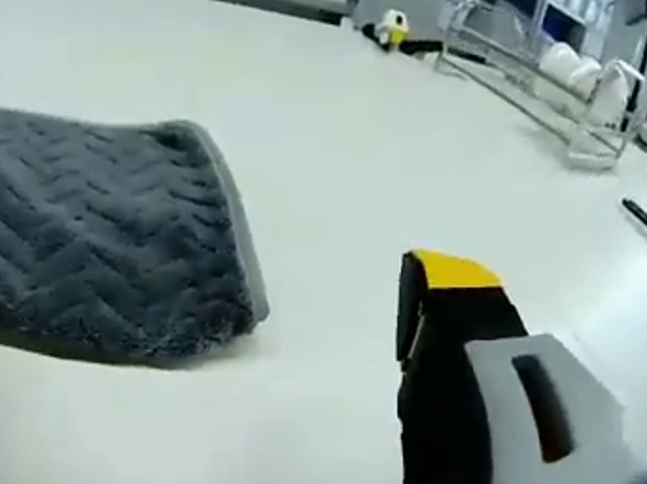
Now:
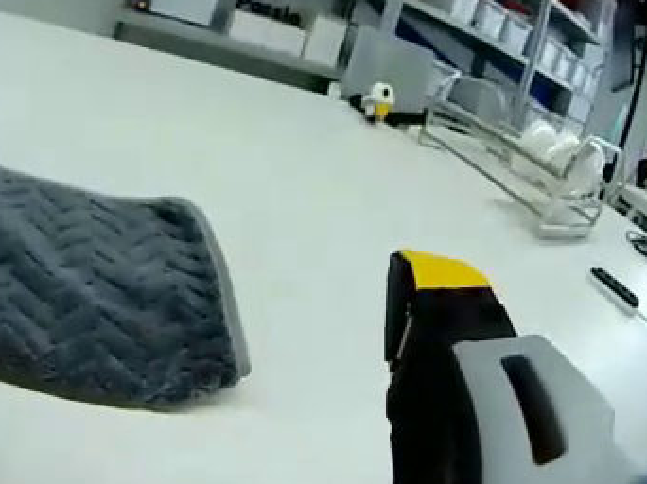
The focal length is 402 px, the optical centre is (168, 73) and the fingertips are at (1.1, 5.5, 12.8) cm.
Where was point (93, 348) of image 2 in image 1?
[80, 293]
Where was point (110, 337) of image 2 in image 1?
[100, 278]
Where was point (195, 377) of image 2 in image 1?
[202, 324]
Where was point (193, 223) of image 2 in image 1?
[198, 146]
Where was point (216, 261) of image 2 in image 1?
[225, 186]
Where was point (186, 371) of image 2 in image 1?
[190, 317]
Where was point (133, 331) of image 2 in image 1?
[127, 270]
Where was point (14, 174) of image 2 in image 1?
[0, 111]
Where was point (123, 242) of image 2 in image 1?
[119, 172]
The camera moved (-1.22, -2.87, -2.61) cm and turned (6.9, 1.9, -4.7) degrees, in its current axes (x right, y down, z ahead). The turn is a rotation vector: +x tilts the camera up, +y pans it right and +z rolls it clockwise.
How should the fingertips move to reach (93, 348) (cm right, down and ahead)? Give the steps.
In image 1: (80, 293)
Lens distortion: large, but it mostly cancels out here
Corrected for the turn = (80, 293) rotated by (-6.9, -1.9, 4.7) degrees = (37, 354)
Shift in x = 37 - 93 = -56 px
Pixels from centre = 37 - 168 = -131 px
Depth = (focal length * move right - pixels from centre * move ahead) / shift = (402 * (-1.22) - (-131) * (-2.61)) / (-56) = (-490.44 - 341.91) / (-56) = -832.35 / (-56) = 14.9 cm
Right of the camera ≈ -3.4 cm
Down from the camera ≈ 12.6 cm
From the fingertips = (right, down, depth) - fingertips = (-3.4, 12.6, 14.9) - (1.1, 5.5, 12.8) = (-4.5, 7.1, 2.1) cm
Between the fingers? no
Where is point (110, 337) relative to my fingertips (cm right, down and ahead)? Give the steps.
In image 1: (100, 278)
Lens distortion: large, but it mostly cancels out here
Corrected for the turn = (100, 278) rotated by (-6.9, -1.9, 4.7) degrees = (61, 338)
Shift in x = 61 - 110 = -49 px
Pixels from centre = 61 - 168 = -107 px
Depth = (focal length * move right - pixels from centre * move ahead) / shift = (402 * (-1.22) - (-107) * (-2.61)) / (-49) = (-490.44 - 279.27) / (-49) = -769.71 / (-49) = 15.7 cm
Right of the camera ≈ -2.7 cm
Down from the camera ≈ 12.4 cm
From the fingertips = (right, down, depth) - fingertips = (-2.7, 12.4, 15.7) - (1.1, 5.5, 12.8) = (-3.8, 6.9, 2.9) cm
Between the fingers? no
